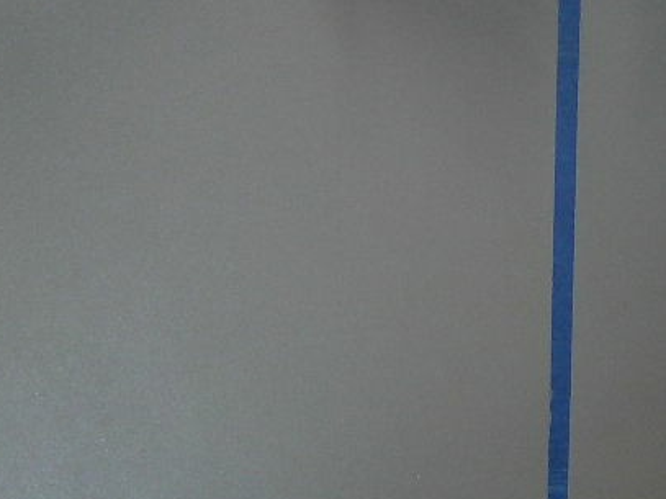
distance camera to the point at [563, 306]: 14.0 inches
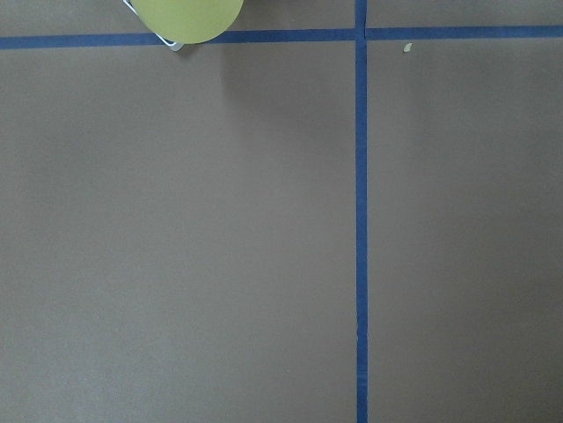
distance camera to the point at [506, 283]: 14.5 inches
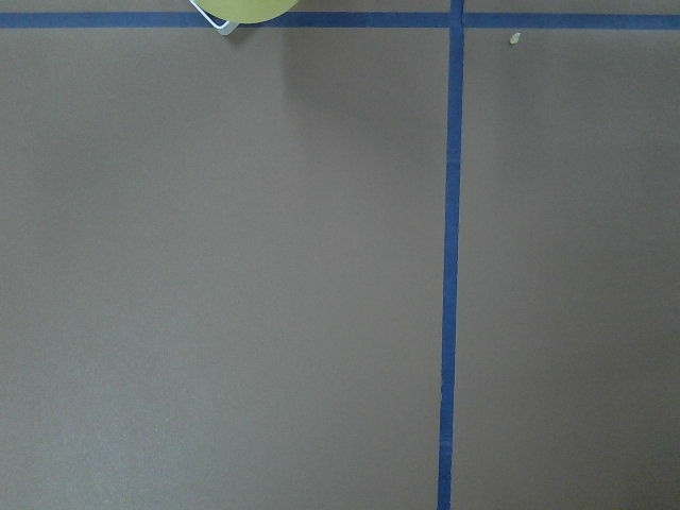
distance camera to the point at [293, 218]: 13.7 inches
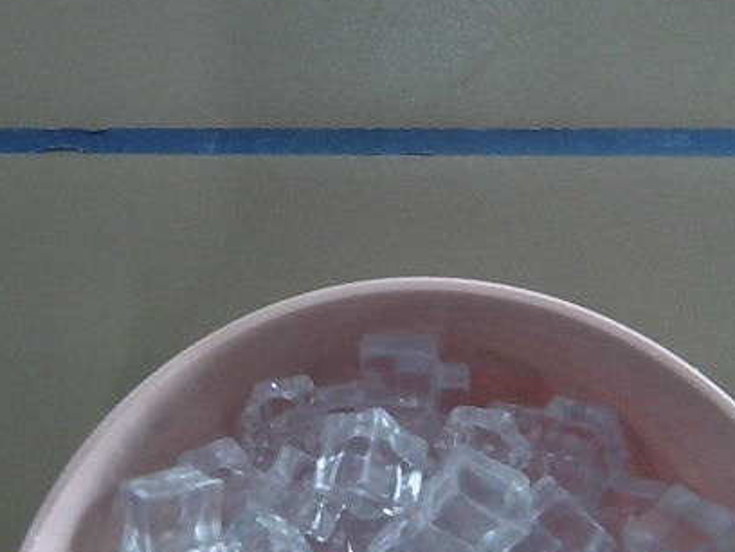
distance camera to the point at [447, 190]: 12.1 inches
